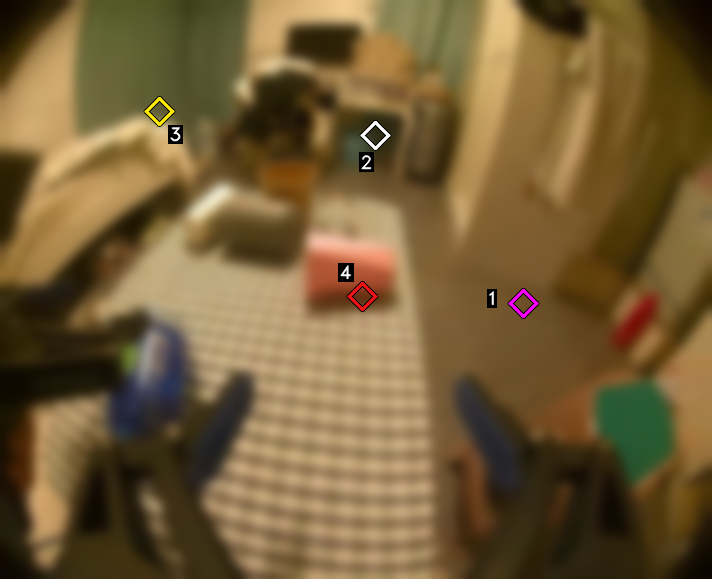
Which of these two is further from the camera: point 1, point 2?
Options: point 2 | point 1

point 2

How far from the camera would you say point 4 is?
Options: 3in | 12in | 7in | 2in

12in

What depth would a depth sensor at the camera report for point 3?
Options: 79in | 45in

79in

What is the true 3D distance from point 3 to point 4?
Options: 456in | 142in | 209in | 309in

142in

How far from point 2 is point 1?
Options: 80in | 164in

80in

